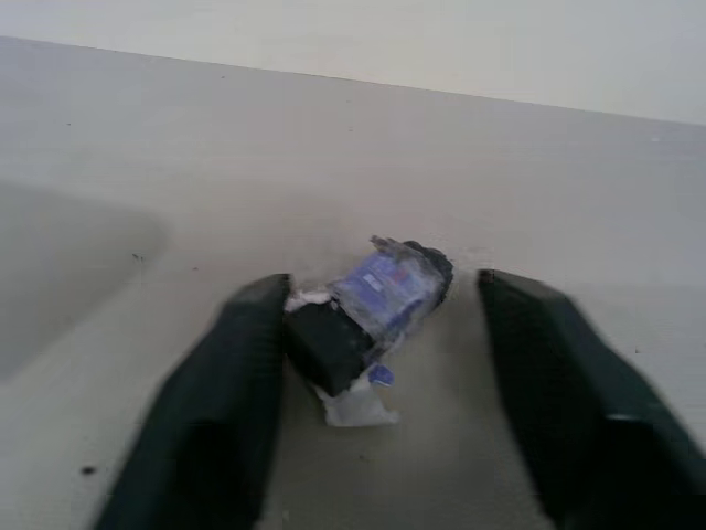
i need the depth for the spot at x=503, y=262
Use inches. 4.4
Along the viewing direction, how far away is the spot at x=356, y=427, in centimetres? 8.3
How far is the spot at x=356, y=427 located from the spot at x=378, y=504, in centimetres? 1.4
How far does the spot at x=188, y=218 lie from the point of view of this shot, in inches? 4.9
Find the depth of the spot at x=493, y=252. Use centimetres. 11.5
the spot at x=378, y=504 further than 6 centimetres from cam Yes
